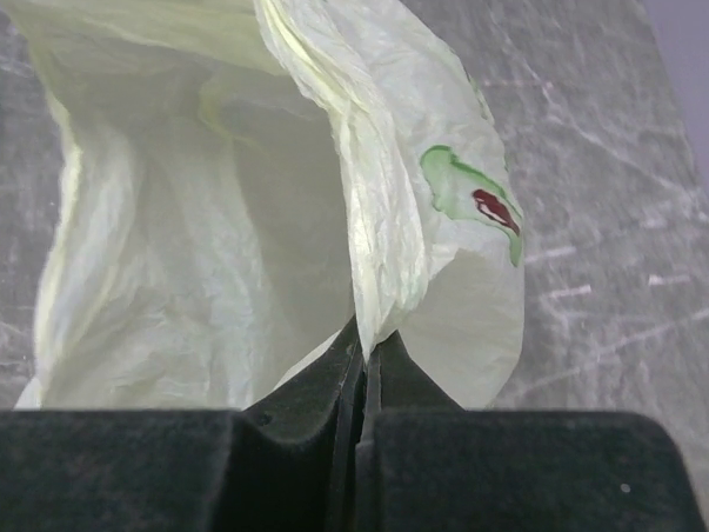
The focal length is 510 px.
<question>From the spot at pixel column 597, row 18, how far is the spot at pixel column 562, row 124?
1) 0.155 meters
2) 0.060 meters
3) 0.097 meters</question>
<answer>1</answer>
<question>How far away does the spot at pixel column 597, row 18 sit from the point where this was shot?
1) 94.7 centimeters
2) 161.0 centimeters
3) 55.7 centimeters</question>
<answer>3</answer>
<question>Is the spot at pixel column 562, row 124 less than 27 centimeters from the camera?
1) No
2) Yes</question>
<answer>1</answer>
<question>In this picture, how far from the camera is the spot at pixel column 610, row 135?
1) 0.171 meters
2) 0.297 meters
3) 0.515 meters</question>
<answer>3</answer>
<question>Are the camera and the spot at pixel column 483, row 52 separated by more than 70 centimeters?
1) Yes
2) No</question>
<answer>2</answer>
